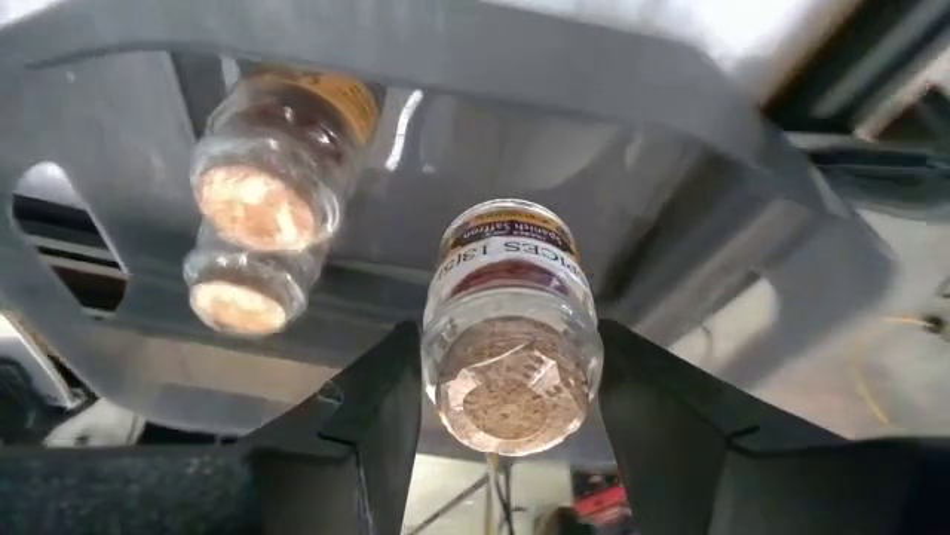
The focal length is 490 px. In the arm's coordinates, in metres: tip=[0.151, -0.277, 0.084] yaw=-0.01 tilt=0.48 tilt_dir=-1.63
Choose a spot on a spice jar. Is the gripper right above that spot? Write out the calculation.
Spice jar: at (512, 349)
Spot straight below the gripper: (519, 348)
Gap right in the image: about -0.003 m
Gap up in the image: about 0.021 m
Image right, in the arm's axes = (cos(yaw), sin(yaw)) = (cos(-0.01), sin(-0.01)) = (1.000, -0.010)
Image up, in the arm's axes = (-sin(yaw), cos(yaw)) = (0.010, 1.000)
Move = gap right * image right + gap up * image up = -0.003 * (1.000, -0.010) + 0.021 * (0.010, 1.000) = (-0.003, 0.021) m
Target = tip + move = (0.151, -0.277) + (-0.003, 0.021) = (0.148, -0.256) m
Length of the move = sqrt((-0.003)^2 + 0.021^2) = 0.021 m
Lined up (within 0.02 m)? 0.021 >= 0.02, so no
